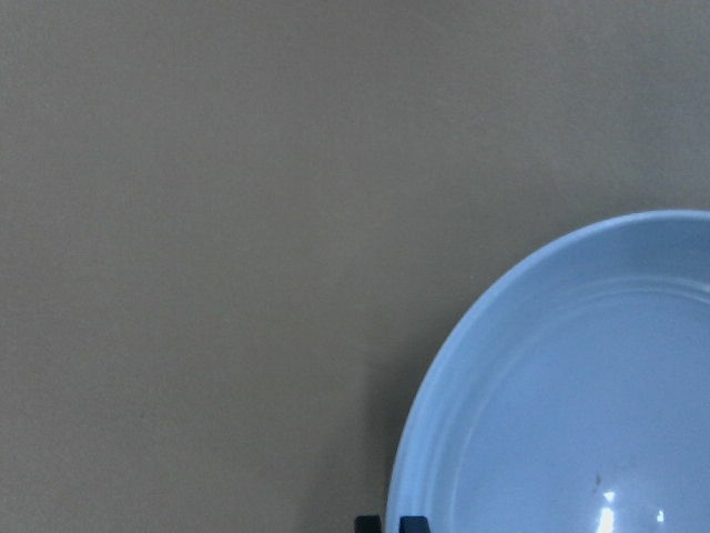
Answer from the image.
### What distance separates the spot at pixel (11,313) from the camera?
156 mm.

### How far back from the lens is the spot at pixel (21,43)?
163 mm.

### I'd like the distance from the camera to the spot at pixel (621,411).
172 mm.

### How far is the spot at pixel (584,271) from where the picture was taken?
164 mm.

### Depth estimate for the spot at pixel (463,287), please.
175 mm.

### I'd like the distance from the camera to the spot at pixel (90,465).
156 mm.

